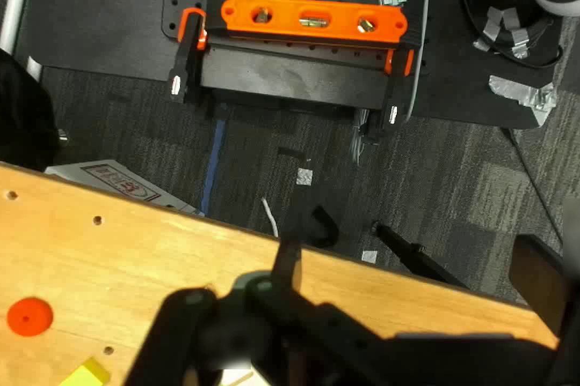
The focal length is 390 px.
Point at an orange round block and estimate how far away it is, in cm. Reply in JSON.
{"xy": [30, 312], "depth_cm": 37.9}
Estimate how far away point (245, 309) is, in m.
0.11
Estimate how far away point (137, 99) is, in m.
1.27
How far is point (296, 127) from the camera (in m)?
1.31
